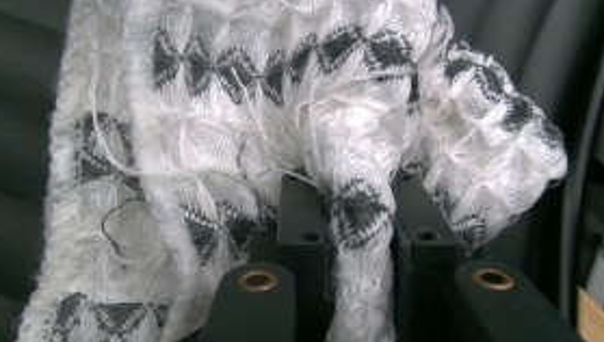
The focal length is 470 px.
Input: Tell me which of the point at x=447, y=122 and the point at x=499, y=314 is more distant from the lens.
Output: the point at x=447, y=122
Input: Tell me which of the point at x=436, y=275 and the point at x=182, y=243 is more distant from the lens.
Output: the point at x=182, y=243
Input: Please tell me the depth of the point at x=340, y=50 as seen from the camera. I need it in inches.
Output: 4in
Input: What's the camera depth reading for the point at x=252, y=161, in inches?
Output: 4in
Input: Quick one: depth of the point at x=505, y=126, in inches?
Output: 4in
Input: What is the true 3D distance from the point at x=447, y=122 to the point at x=252, y=161, in inches?
Output: 2in
